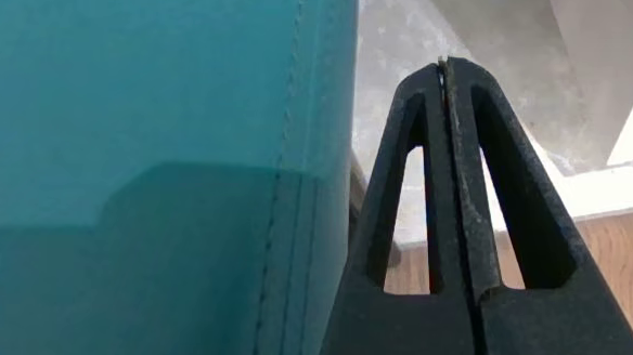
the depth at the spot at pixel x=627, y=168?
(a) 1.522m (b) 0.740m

b

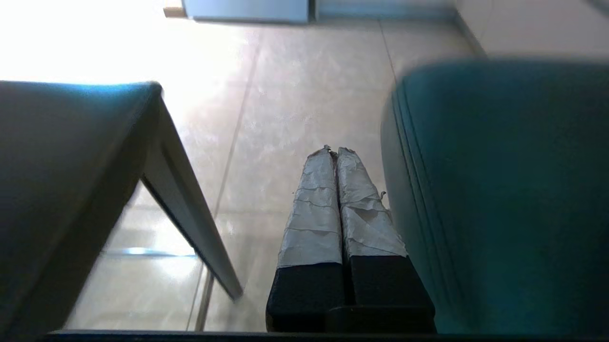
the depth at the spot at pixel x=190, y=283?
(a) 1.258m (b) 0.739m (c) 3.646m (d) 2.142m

b

